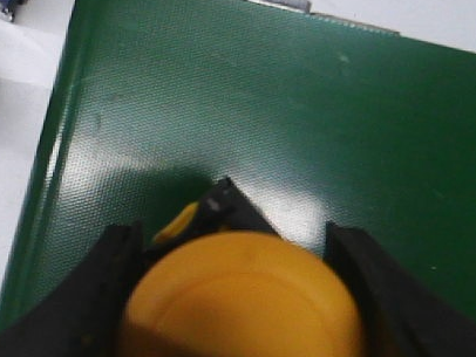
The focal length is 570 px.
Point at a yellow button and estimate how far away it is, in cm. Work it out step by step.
Position in the image: (243, 331)
Opposite edges: (120, 336), (362, 336)
Size in pixels = 362 - 120 = 242 px
Physical size ~ 4.1 cm
Depth = focal length * physical size / size in pixels = 570 * 4.1 / 242 = 9.7 cm
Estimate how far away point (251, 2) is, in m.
0.196
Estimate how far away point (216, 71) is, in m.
0.193
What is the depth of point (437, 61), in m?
0.201
